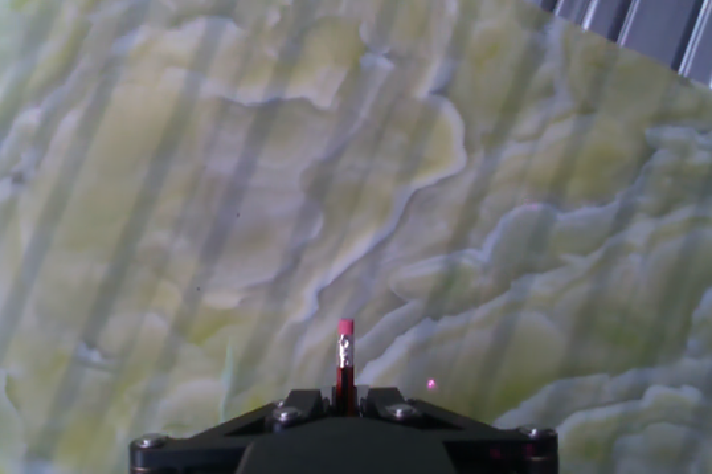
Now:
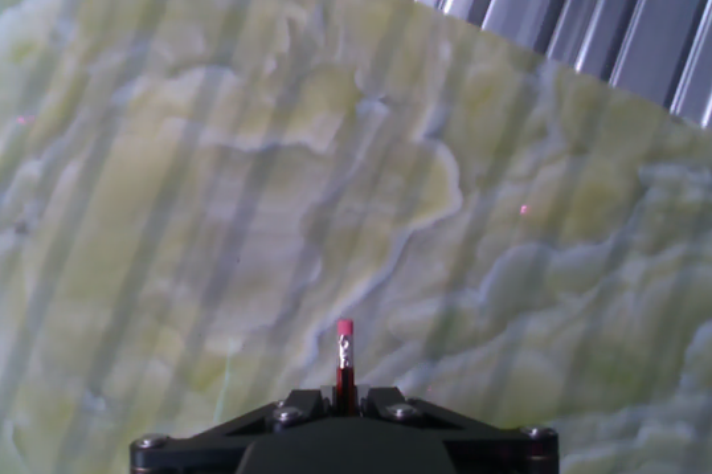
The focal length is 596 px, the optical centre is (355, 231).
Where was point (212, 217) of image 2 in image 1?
[212, 170]
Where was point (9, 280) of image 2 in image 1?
[5, 229]
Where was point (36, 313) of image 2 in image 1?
[32, 263]
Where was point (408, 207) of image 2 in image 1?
[410, 164]
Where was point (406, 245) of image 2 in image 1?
[409, 202]
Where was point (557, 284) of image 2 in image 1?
[561, 244]
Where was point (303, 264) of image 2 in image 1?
[304, 219]
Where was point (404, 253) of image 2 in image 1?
[406, 210]
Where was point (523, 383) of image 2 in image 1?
[526, 344]
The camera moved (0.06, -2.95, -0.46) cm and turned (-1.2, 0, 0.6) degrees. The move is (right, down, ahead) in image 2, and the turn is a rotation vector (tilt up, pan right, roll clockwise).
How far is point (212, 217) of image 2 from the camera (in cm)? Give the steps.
In image 1: (212, 170)
Lens distortion: small
Corrected for the turn = (212, 170) rotated by (1.2, 0, -0.6) degrees = (211, 159)
Parallax in y = 159 - 217 = -58 px
Pixels from centre = 159 - 231 = -72 px
Depth = (focal length * move down - pixels from centre * move ahead) / parallax = (596 * (-2.95) - (-72) * (-0.46)) / (-58) = (-1758.2 - 33.12) / (-58) = -1791.32 / (-58) = 30.9 cm
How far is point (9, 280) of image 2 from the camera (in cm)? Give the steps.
In image 1: (5, 229)
Lens distortion: small
Corrected for the turn = (5, 229) rotated by (1.2, 0, -0.6) degrees = (5, 220)
Parallax in y = 220 - 280 = -60 px
Pixels from centre = 220 - 231 = -11 px
Depth = (focal length * move down - pixels from centre * move ahead) / parallax = (596 * (-2.95) - (-11) * (-0.46)) / (-60) = (-1758.2 - 5.06) / (-60) = -1763.26 / (-60) = 29.4 cm
